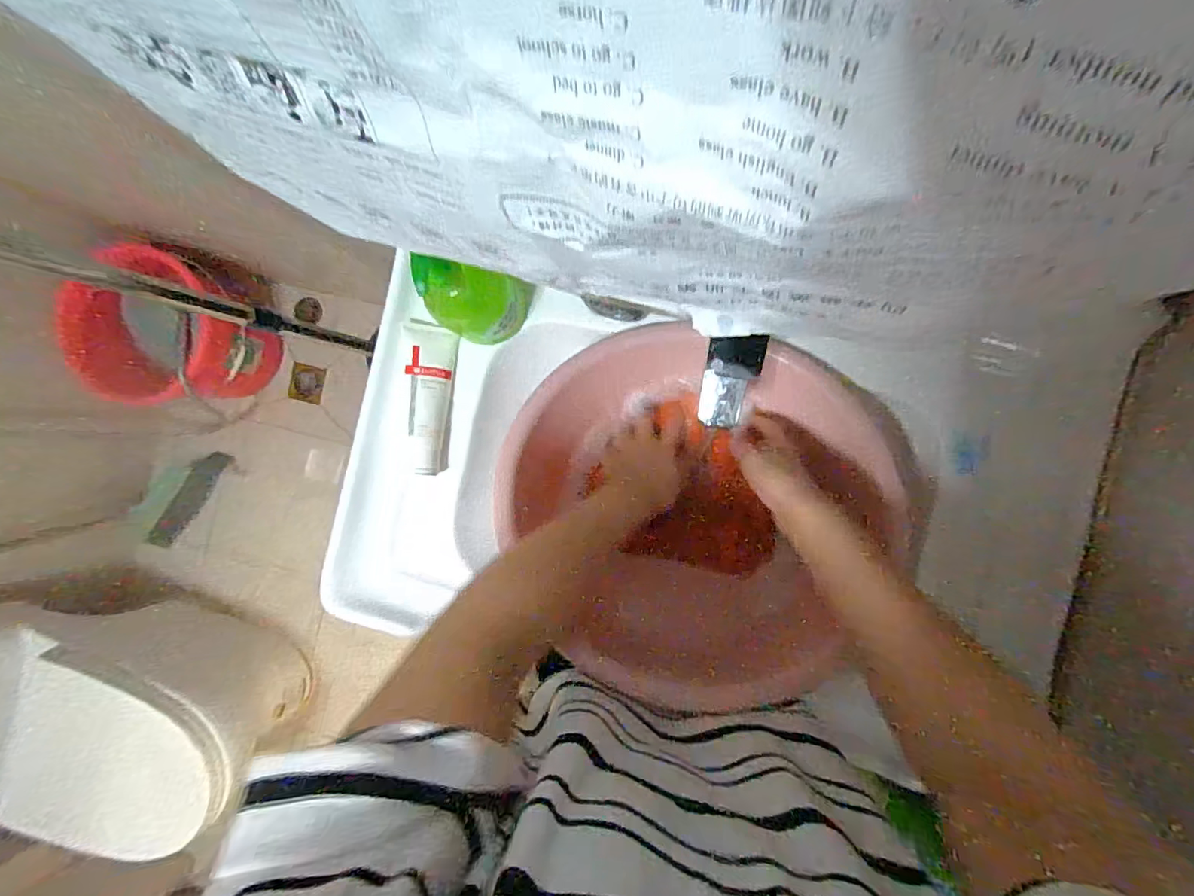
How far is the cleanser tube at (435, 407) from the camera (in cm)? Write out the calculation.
Edges: (431, 322), (431, 475)
Real size ~ 16.9 cm
Size in pixels = 475 - 322 = 153 px
Focal length ~ 510 px
Distance = focal length * real size / size in pixels = 510 * 16.9 / 153 = 56.3 cm
